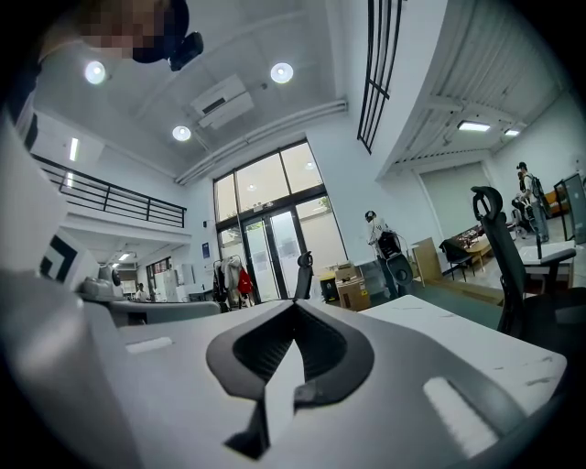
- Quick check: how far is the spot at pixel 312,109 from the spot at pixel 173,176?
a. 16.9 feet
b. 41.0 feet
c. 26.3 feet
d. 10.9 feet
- a
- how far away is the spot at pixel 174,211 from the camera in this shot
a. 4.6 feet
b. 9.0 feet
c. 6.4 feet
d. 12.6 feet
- d
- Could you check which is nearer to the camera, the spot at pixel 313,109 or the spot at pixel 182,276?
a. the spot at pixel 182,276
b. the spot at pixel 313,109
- b
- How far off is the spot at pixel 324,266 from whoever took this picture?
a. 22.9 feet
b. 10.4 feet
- b
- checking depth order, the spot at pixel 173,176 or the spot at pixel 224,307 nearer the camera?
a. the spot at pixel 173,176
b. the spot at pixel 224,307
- b
